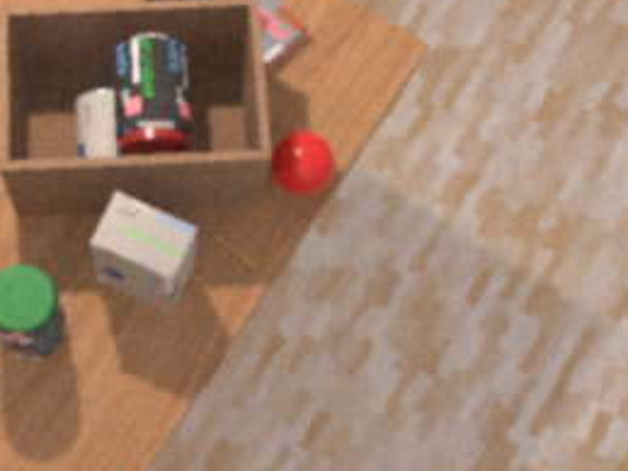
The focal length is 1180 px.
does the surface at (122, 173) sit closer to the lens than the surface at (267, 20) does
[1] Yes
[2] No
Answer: 1
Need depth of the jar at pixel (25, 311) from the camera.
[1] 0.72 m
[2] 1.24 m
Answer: 2
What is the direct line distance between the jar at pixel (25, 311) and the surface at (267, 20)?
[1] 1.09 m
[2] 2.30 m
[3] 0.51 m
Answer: 3
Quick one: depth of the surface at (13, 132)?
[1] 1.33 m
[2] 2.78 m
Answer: 1
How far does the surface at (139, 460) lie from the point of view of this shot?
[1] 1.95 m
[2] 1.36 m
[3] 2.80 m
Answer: 2
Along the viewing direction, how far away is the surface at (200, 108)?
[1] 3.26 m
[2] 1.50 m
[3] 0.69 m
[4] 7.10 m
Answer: 2
